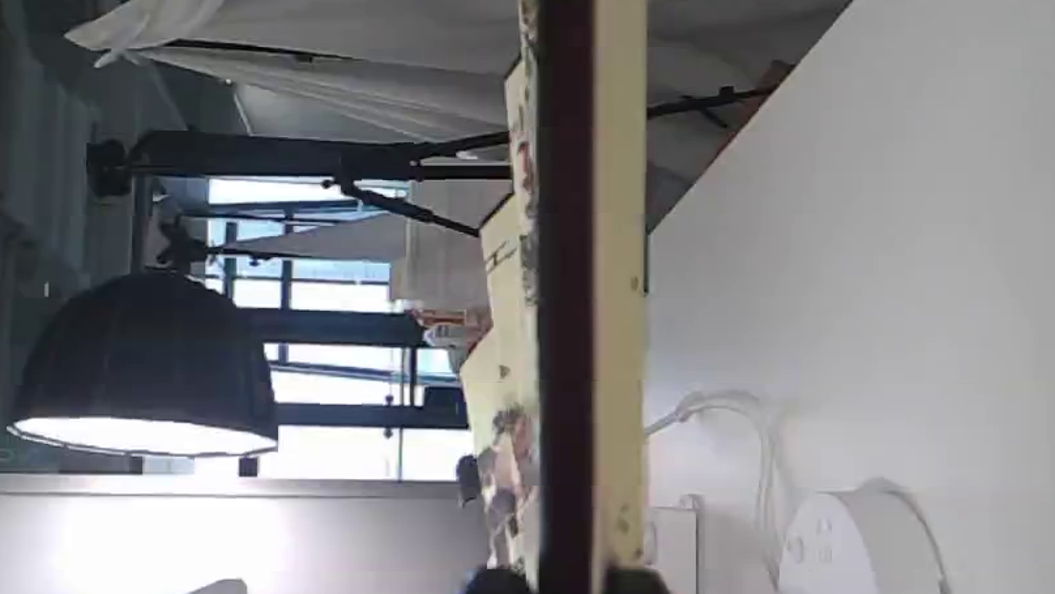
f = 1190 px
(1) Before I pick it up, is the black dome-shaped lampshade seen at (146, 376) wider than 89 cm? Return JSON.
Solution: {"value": false}
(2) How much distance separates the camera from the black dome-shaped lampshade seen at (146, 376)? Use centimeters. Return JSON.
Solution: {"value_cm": 340.5}
